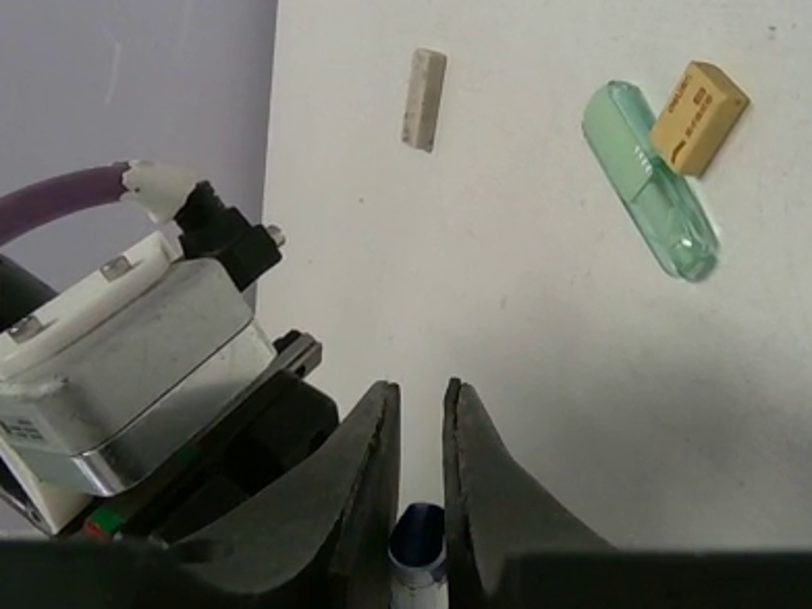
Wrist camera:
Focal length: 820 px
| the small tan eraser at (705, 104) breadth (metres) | 0.02 |
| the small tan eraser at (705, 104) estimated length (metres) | 0.03 |
